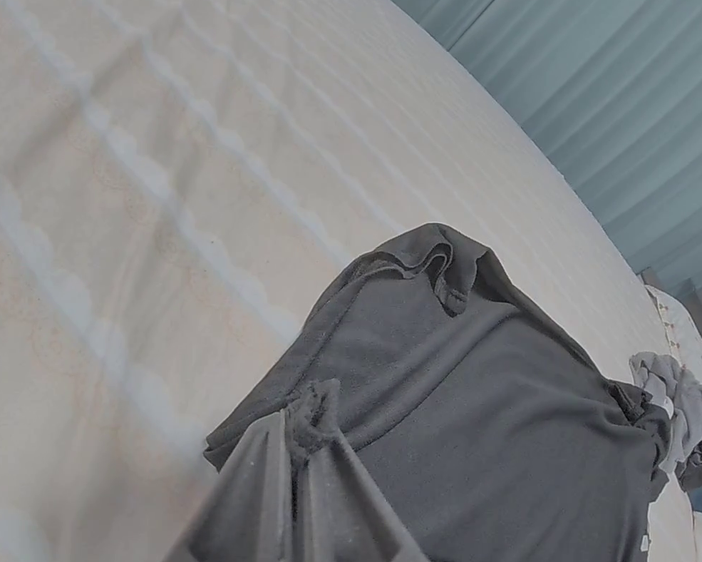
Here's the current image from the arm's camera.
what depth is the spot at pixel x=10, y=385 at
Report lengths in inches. It's 3.9 in away.
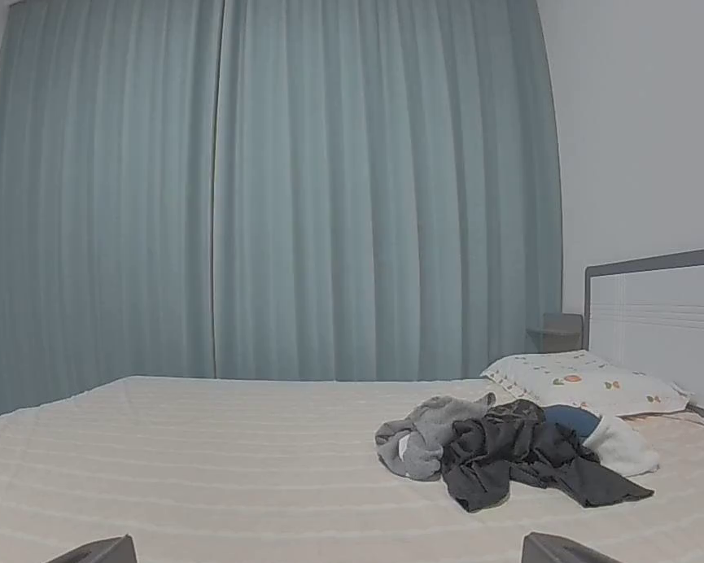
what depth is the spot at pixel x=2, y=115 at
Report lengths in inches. It's 83.7 in away.
